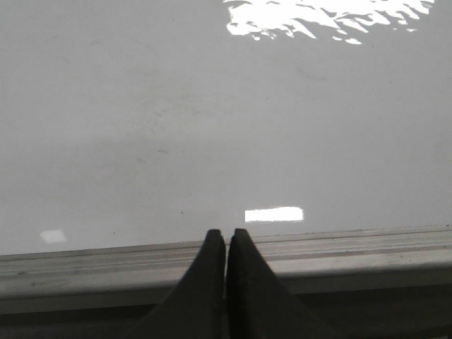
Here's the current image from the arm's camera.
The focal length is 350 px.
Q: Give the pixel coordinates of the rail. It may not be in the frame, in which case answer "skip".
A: (x=353, y=244)
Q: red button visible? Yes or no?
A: No.
